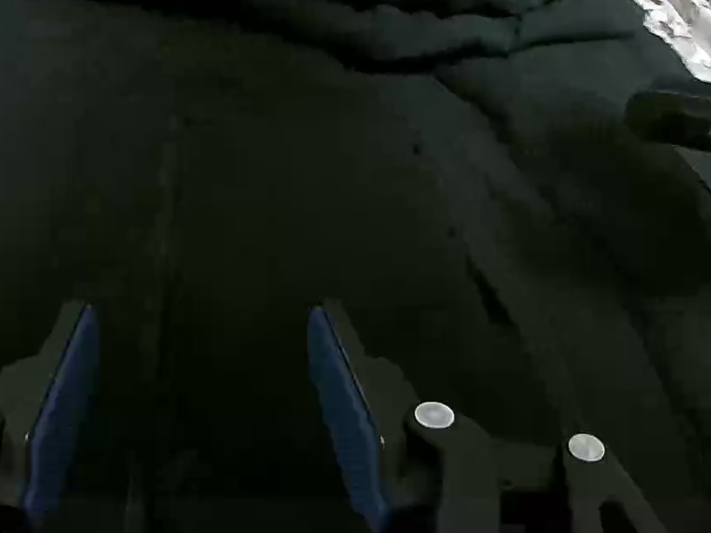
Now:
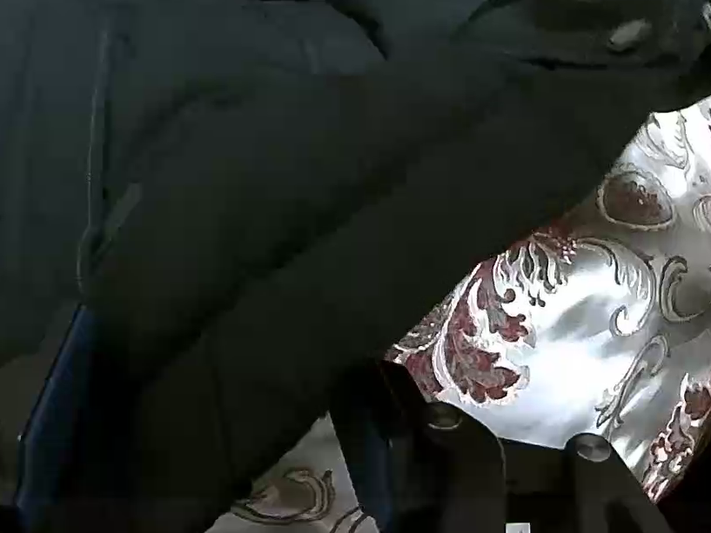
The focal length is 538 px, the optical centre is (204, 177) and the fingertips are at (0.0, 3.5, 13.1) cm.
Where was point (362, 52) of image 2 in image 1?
[491, 151]
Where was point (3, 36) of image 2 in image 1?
[40, 100]
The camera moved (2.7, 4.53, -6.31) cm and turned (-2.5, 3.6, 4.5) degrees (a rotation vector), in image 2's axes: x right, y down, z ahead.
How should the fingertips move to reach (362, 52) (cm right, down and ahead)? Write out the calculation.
Match in image 1: (491, 151)
Lens distortion: too large to triangulate
Estimated depth ≈ 31.1 cm
Right of the camera ≈ 9.6 cm
Down from the camera ≈ -7.6 cm
From the fingertips = (right, down, depth) - fingertips = (9.6, -7.6, 31.1) - (0.0, 3.5, 13.1) = (9.6, -11.1, 18.0) cm
Between the fingers? no
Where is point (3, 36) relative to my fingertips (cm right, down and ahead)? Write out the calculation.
Match in image 1: (40, 100)
Lens distortion: too large to triangulate
Estimated depth ≈ 25.7 cm
Right of the camera ≈ -10.4 cm
Down from the camera ≈ -7.3 cm
From the fingertips = (right, down, depth) - fingertips = (-10.4, -7.3, 25.7) - (0.0, 3.5, 13.1) = (-10.4, -10.8, 12.6) cm
Between the fingers? no
